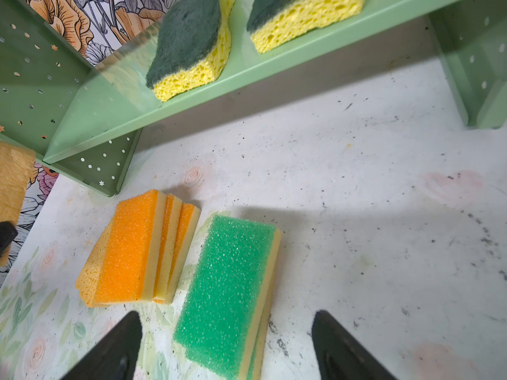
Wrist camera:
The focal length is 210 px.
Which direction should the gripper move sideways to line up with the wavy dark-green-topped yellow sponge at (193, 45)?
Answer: left
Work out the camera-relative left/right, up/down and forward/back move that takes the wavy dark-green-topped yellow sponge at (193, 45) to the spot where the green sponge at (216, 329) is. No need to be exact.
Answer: 17 mm right, 205 mm down, 16 mm forward
